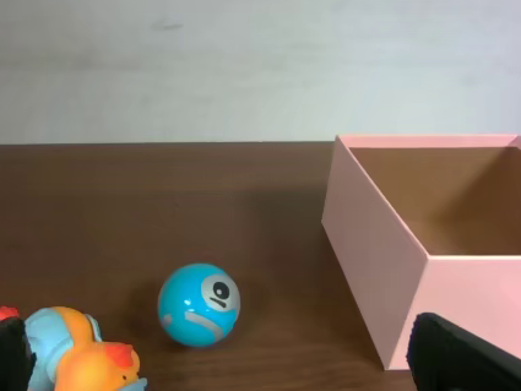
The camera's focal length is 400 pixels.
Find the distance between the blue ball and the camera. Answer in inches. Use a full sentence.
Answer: The blue ball appears at a camera distance of 10.3 inches.
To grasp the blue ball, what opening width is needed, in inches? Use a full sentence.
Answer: Edge to edge, the blue ball spans 2.1 inches.
